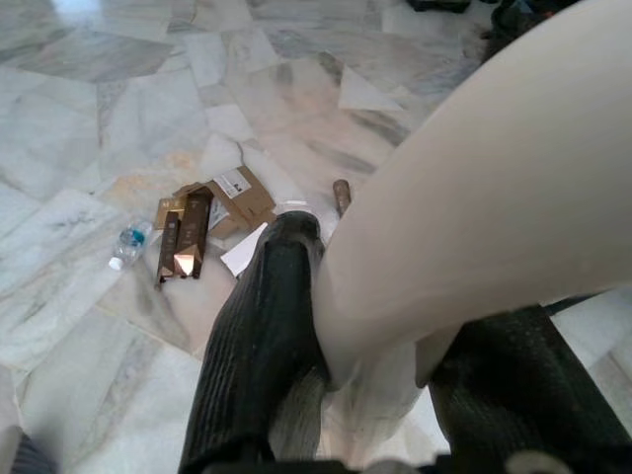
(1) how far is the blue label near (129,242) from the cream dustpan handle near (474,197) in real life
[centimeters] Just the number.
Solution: 97.8
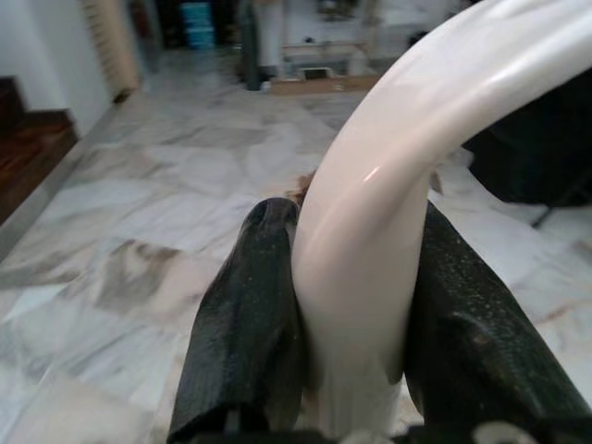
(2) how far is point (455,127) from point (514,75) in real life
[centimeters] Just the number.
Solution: 1.5
